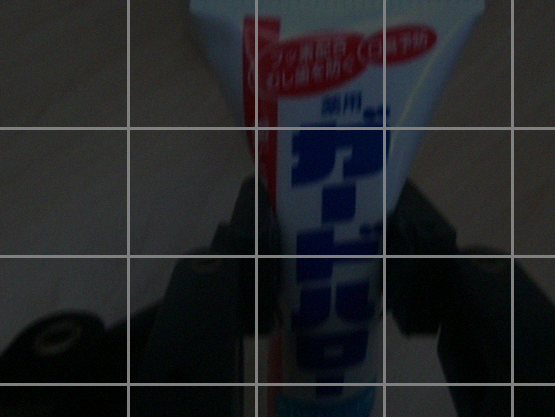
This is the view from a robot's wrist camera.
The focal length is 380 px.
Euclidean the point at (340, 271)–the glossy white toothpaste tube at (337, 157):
2.8 centimeters
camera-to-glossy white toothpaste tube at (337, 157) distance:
8.3 centimeters
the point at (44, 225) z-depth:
19.8 centimeters
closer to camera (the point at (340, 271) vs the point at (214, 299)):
the point at (214, 299)
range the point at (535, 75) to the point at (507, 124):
5.4 centimeters
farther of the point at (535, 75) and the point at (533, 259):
the point at (535, 75)
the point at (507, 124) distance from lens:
23.9 centimeters
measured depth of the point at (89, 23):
25.1 centimeters
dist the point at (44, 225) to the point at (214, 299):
17.2 centimeters
